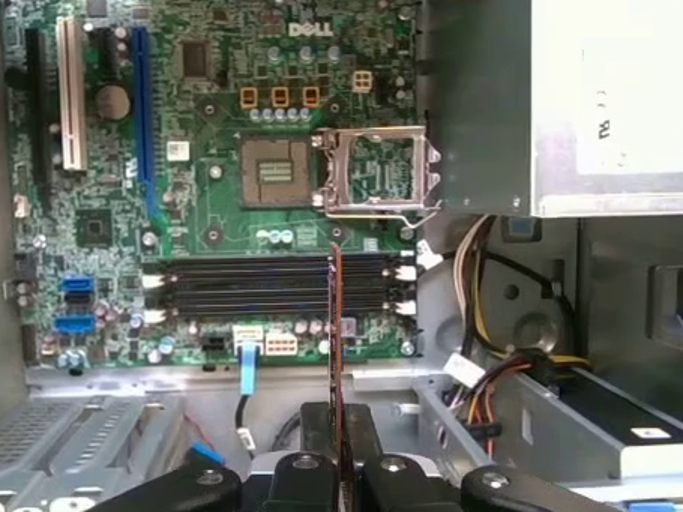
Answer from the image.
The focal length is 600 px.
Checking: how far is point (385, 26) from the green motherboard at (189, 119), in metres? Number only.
0.129
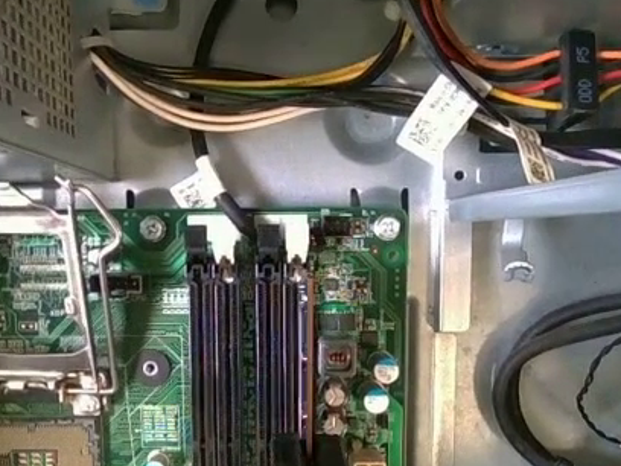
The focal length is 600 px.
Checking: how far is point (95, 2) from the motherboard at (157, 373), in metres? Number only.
0.112
